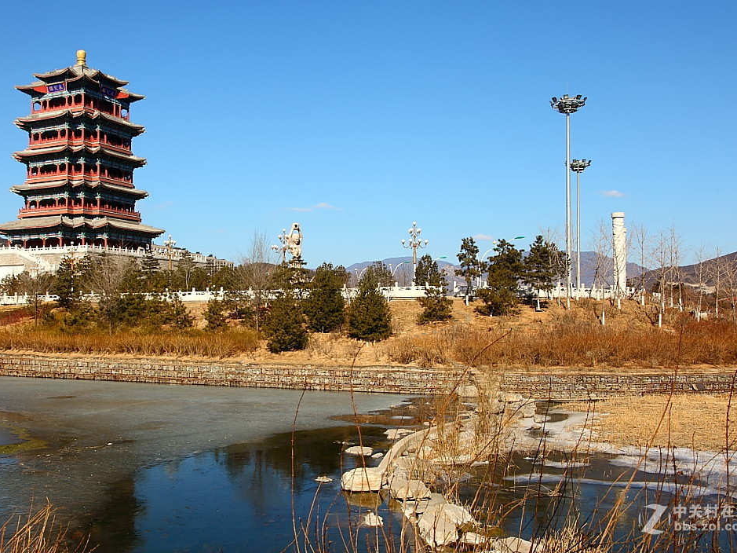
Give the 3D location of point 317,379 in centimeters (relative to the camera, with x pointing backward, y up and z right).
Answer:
(-2548, -372, -184)

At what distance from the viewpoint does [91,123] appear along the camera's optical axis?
61.0m

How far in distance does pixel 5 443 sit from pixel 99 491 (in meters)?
5.18

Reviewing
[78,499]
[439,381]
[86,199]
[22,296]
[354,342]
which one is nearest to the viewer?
[78,499]

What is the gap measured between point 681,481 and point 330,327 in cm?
2574

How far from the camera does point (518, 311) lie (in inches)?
1547

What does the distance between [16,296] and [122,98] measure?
25825mm

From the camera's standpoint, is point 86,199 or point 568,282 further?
point 86,199

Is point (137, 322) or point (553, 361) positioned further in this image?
point (137, 322)

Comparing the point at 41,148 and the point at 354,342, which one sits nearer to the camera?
the point at 354,342

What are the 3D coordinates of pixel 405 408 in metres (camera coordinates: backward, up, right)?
(-19.95, -3.71, 1.02)

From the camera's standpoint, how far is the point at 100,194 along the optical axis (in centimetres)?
5995

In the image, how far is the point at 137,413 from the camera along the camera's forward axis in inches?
759

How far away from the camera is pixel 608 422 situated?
16.0 metres

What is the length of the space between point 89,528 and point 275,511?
2.55 m

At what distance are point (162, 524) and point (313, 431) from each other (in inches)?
272

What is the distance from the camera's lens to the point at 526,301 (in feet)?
137

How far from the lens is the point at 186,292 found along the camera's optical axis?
1816 inches

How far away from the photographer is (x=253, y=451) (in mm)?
14323

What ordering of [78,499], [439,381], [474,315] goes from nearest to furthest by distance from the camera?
[78,499] → [439,381] → [474,315]

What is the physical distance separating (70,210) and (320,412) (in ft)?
155

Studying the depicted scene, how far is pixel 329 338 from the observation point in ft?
112

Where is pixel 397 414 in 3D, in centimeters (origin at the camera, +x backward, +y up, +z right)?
(-1888, -366, 76)
